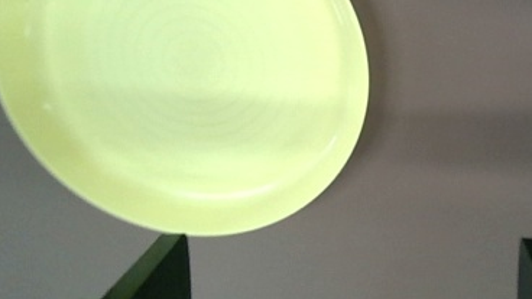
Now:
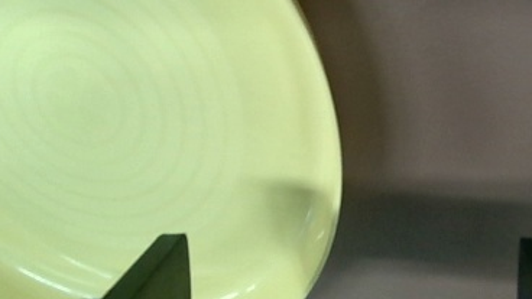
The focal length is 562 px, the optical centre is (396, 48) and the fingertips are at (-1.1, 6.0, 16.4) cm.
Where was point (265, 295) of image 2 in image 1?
[305, 180]
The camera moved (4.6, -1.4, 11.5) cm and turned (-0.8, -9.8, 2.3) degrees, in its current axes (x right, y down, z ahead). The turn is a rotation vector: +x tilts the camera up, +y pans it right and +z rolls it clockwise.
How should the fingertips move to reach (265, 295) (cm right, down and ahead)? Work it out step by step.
In image 1: (305, 180)
Lens distortion: small
Without the rotation = (305, 180) rotated by (0.8, 9.8, -2.3) degrees = (407, 172)
Parallax in x = 407 - 265 = 142 px
Pixels from centre = 407 - 396 = 11 px
Depth = (focal length × move right - pixels from centre × move ahead) / parallax = (562 × 4.6 - 11 × 11.5) / 142 = (2585.2 - 126.5) / 142 = 2458.7 / 142 = 17.3 cm
Right of the camera = (x - centre x) × depth / focal length = (265 - 396) × 17.3 / 562 = -4.0 cm
Down from the camera = (y - centre y) × depth / focal length = (295 - 48) × 17.3 / 562 = 7.6 cm
Offset = (right, down, depth) - fingertips = (-4.0, 7.6, 17.3) - (-1.1, 6.0, 16.4) = (-2.9, 1.6, 0.9) cm
Between the fingers? maybe
